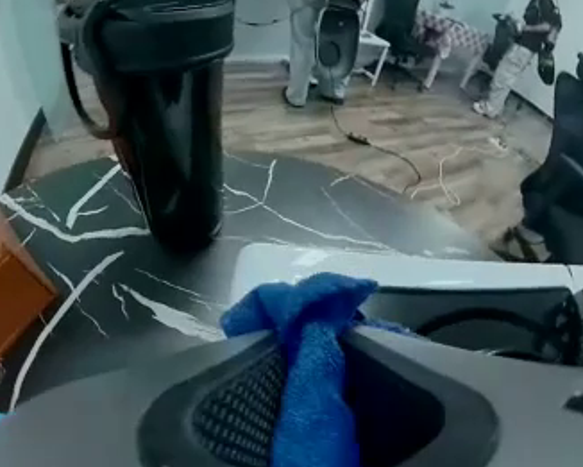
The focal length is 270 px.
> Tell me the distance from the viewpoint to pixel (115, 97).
approximately 0.4 feet
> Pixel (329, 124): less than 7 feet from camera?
yes
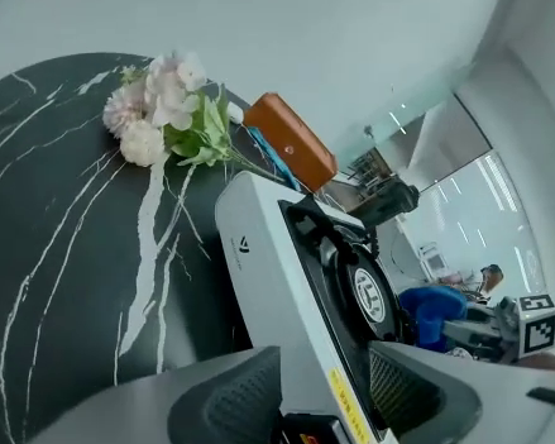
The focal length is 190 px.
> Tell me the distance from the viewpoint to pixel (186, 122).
approximately 0.6 feet
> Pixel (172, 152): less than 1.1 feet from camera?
yes
